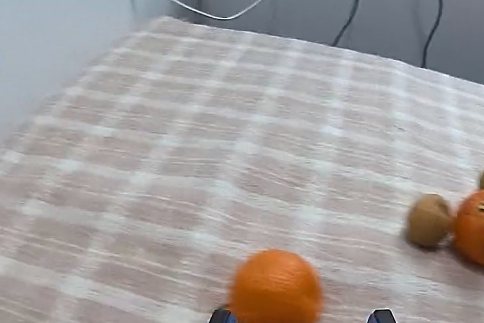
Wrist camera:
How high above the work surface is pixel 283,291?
It's 1.1 in up.
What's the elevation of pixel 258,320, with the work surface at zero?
It's 0.8 in up.
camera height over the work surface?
The camera is at 5.8 in.
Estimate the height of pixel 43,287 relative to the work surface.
Its height is 0.0 in.
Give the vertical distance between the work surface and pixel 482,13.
Its height is 1.5 in.
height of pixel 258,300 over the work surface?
It's 1.0 in up.
